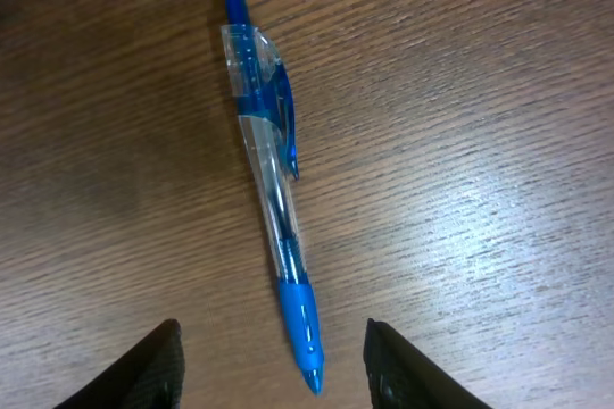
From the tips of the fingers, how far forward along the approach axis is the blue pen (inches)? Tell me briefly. Approx. 1.4in.
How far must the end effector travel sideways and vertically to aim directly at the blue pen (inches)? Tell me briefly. Needs 0.2in left and 2.4in up to point at the blue pen.
